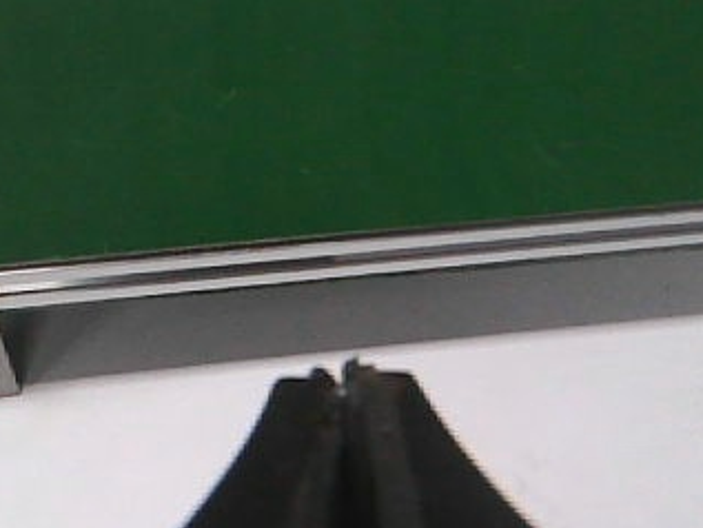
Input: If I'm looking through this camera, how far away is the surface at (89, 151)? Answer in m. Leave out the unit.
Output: 0.35
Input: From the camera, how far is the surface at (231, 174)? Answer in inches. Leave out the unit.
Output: 14
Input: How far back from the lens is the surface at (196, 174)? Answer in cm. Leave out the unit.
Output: 35
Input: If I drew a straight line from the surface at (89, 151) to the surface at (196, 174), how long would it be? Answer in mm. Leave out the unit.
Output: 36
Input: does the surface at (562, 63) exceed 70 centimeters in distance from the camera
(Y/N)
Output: N.
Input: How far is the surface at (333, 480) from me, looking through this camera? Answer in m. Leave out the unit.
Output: 0.10
